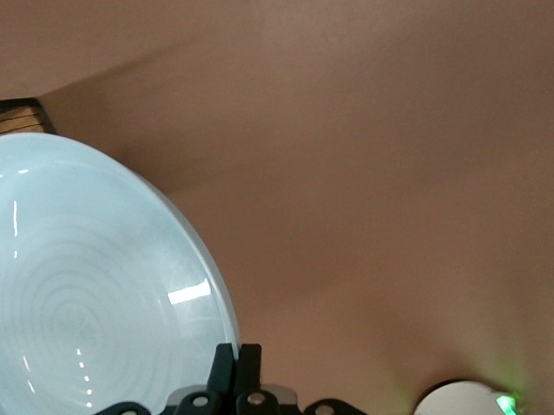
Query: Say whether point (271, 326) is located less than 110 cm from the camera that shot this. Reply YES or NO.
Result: YES.
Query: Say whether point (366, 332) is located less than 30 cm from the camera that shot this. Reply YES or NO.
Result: NO.
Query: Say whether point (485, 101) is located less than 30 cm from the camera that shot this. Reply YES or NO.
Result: NO.
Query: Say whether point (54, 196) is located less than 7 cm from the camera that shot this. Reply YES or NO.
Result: NO.
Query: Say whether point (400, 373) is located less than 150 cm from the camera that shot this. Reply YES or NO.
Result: YES.
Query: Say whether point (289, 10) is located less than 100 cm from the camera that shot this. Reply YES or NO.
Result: YES.
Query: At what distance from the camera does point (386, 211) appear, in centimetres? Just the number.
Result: 58.5
